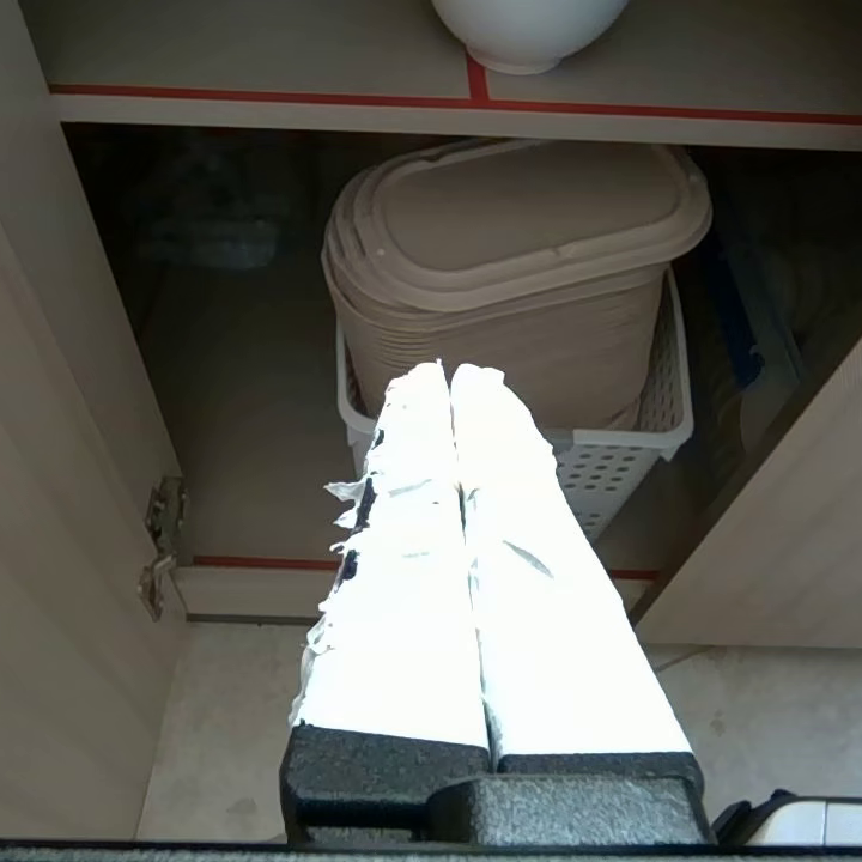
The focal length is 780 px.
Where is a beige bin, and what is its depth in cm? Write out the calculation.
Location: (502, 241)
Edges: (327, 274), (662, 288)
Size in the image = sqrt((662 - 327)^2 + (288 - 274)^2) = 335 px
Physical size: about 22.7 cm
Distance = focal length * physical size / size in the image = 780 * 22.7 / 335 = 52.9 cm
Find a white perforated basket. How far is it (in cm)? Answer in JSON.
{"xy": [607, 459], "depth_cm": 58.1}
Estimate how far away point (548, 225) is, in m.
0.487
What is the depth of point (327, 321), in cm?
88.2
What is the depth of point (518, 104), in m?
0.403
